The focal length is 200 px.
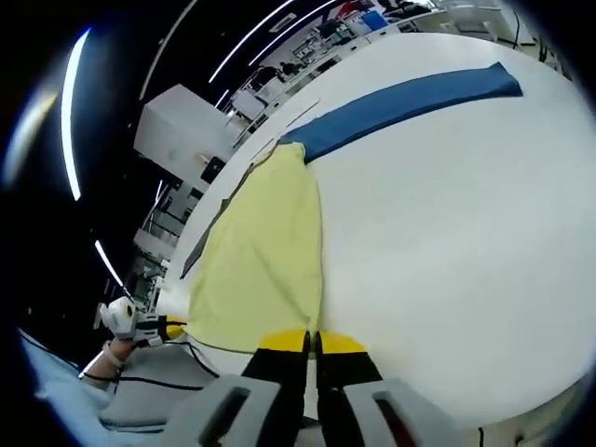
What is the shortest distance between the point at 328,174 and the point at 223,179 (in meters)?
0.82

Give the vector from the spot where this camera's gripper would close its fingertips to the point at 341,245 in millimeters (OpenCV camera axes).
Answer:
(12, -50, 9)

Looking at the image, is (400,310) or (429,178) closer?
(400,310)

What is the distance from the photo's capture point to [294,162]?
0.26m

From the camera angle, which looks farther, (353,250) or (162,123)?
(162,123)

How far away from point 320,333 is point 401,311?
4.3 cm

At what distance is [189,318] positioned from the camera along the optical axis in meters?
0.31

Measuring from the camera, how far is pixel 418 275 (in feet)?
0.29

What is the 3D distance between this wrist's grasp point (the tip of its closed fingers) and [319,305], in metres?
0.01

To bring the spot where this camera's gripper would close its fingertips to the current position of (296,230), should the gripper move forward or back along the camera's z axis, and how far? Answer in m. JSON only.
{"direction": "forward", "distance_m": 0.056}

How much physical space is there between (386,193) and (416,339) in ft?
0.32

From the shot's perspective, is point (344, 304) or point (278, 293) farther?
point (278, 293)

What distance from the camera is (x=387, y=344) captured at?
3.18 inches

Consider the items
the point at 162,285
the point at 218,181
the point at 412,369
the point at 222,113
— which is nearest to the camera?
the point at 412,369

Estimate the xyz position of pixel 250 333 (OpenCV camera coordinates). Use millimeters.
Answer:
(-53, 88, 159)

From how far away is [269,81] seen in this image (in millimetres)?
1799

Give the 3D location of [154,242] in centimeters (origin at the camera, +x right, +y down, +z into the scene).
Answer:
(-456.6, 15.3, 449.8)

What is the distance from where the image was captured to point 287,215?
0.684 feet

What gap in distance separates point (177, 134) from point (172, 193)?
2.78 meters

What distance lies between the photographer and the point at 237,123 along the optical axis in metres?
2.25

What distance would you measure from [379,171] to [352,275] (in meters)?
0.09

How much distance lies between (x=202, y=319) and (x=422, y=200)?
0.32 meters

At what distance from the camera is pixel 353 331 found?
0.320ft

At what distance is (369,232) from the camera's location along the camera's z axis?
12.5 cm

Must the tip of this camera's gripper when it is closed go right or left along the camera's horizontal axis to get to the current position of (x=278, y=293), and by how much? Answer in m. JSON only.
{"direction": "left", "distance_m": 0.036}

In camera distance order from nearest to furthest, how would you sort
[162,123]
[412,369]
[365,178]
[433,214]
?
[412,369] < [433,214] < [365,178] < [162,123]

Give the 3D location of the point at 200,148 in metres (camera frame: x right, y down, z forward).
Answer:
(-1.603, -1.323, 2.387)
